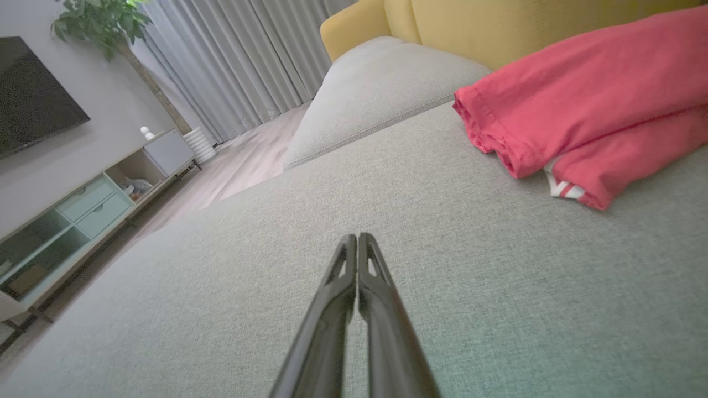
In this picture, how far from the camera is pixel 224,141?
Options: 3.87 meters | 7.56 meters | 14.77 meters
3.87 meters
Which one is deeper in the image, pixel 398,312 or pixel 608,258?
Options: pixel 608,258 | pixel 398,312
pixel 608,258
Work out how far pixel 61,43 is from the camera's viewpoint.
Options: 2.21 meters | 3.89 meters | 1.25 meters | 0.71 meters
2.21 meters
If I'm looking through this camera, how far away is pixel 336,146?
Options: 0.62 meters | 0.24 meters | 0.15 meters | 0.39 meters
0.62 meters
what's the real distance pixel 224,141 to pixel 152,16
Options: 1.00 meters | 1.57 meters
1.57 meters
